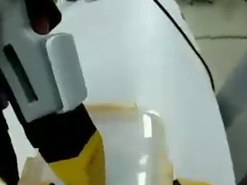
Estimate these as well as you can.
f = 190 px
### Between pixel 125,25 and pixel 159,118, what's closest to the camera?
pixel 159,118

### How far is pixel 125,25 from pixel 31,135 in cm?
44.7

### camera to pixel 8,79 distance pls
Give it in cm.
7.0

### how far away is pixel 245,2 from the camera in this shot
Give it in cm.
277.3

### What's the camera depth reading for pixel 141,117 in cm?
24.6

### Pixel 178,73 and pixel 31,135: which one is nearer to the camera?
pixel 31,135

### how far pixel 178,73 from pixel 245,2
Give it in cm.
371.3

